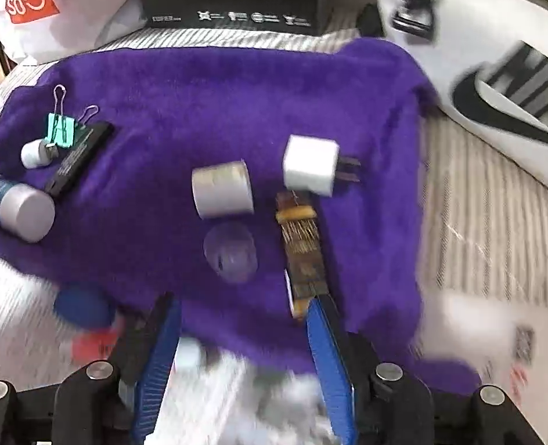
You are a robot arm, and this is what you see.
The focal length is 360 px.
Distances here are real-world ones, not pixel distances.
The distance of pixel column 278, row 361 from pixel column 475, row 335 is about 0.107 m.
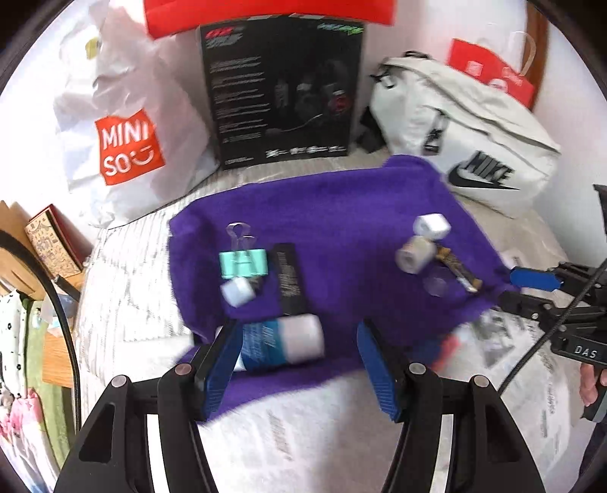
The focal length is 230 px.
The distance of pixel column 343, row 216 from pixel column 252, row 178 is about 0.150 m.
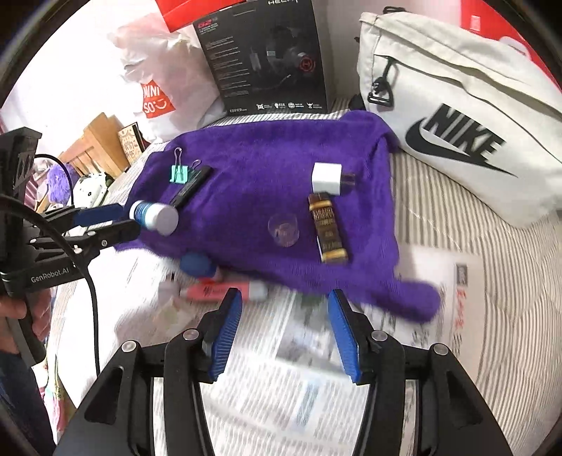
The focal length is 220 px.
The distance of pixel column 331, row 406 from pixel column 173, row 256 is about 0.211 m.
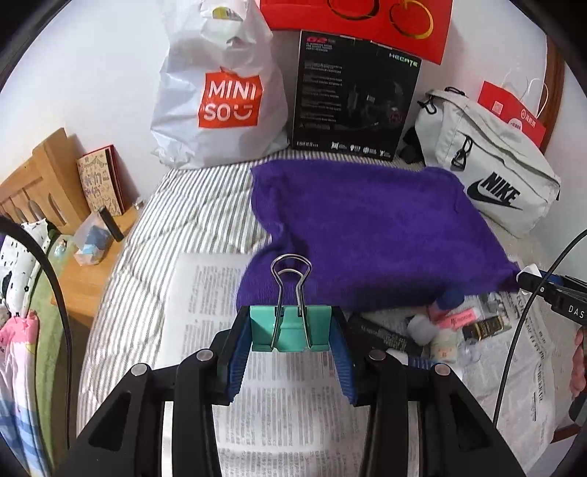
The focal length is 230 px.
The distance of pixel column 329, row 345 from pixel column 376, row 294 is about 0.098 m.
